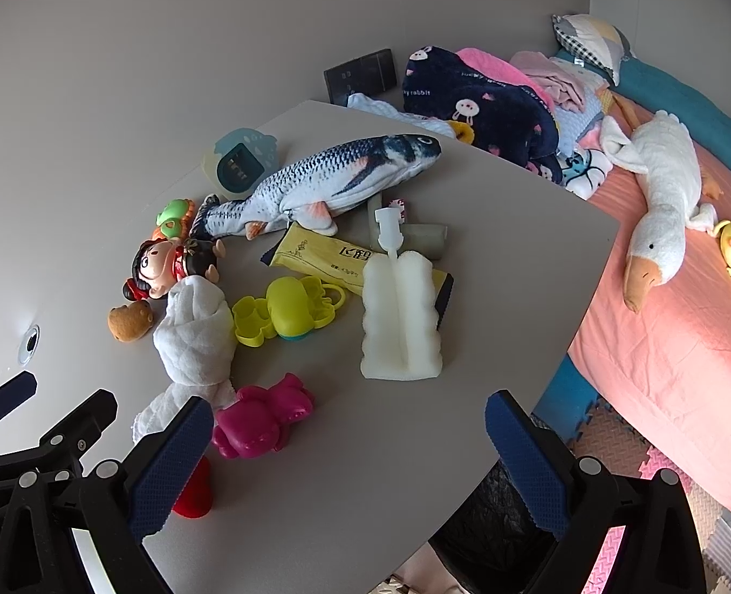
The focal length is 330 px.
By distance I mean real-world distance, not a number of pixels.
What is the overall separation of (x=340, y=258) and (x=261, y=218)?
3.47 inches

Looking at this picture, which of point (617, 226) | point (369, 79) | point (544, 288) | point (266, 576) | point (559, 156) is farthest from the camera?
point (559, 156)

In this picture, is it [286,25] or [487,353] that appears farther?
[286,25]

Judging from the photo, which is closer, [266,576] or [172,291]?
[266,576]

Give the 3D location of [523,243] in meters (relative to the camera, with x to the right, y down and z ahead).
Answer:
(0.137, -0.046, 0.260)

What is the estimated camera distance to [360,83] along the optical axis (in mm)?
528

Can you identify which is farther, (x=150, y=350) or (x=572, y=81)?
(x=572, y=81)

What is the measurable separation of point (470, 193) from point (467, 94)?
0.308 metres

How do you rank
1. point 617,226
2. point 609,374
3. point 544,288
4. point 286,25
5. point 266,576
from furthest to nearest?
point 609,374
point 286,25
point 617,226
point 544,288
point 266,576

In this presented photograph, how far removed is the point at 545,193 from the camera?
0.292 meters

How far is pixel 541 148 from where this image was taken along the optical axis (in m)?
0.451

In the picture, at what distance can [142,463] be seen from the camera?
0.064 metres

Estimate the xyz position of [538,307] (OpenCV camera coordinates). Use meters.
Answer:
(0.131, 0.008, 0.226)

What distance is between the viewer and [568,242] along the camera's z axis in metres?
0.256

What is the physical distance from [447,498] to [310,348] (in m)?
0.138

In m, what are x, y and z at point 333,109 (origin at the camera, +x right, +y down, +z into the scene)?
(-0.045, -0.285, 0.445)

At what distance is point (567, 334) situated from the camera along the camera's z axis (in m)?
0.212

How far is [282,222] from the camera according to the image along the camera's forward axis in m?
0.286

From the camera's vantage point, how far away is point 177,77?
31.8 cm

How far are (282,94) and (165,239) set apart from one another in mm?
322

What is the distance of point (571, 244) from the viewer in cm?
25.5

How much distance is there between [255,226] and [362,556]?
270 millimetres

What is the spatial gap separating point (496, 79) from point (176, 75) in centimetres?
52.6
